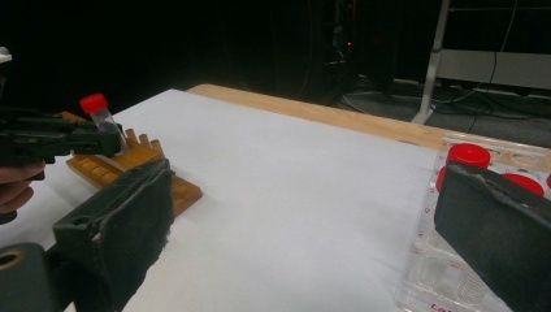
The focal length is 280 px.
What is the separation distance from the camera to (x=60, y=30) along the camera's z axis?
1017 millimetres

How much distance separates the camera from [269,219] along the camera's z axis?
1.013 feet

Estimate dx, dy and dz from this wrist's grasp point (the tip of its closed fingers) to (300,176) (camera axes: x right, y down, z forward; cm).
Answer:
(2.4, 2.0, 25.2)

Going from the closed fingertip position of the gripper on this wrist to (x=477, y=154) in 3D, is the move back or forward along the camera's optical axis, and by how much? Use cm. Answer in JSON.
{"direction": "forward", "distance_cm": 4.9}

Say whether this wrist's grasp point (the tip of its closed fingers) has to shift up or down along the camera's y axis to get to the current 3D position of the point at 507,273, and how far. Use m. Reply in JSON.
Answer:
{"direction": "down", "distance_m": 0.022}

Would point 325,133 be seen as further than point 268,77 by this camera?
No

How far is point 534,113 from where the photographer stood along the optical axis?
1550 mm

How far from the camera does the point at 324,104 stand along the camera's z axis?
71.45 inches

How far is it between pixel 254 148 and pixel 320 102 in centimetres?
142.5

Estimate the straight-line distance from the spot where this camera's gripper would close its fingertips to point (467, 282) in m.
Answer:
0.15

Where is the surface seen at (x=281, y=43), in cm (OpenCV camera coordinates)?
(3.5, -60.7, 153.1)

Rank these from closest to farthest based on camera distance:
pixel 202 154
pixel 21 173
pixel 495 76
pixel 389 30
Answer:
pixel 21 173, pixel 202 154, pixel 495 76, pixel 389 30

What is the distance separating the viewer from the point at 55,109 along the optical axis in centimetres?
105.9

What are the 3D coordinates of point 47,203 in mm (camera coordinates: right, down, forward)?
(-304, 64, 374)

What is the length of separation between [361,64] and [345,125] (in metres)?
1.77

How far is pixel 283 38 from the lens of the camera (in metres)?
1.51

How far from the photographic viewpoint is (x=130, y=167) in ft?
0.88

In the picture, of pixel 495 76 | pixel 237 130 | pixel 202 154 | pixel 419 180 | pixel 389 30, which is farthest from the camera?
pixel 389 30

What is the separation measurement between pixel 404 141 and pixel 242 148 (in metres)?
0.25

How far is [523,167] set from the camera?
0.765ft

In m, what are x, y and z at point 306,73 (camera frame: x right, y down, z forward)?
(0.175, -0.462, 1.590)

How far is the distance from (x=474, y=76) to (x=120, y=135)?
5.505 feet

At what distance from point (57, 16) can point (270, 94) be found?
105.6cm

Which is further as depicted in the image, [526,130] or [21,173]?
[526,130]

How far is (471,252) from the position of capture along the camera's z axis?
77 mm

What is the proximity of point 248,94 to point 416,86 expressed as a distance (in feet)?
5.88

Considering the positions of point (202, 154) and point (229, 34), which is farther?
point (229, 34)
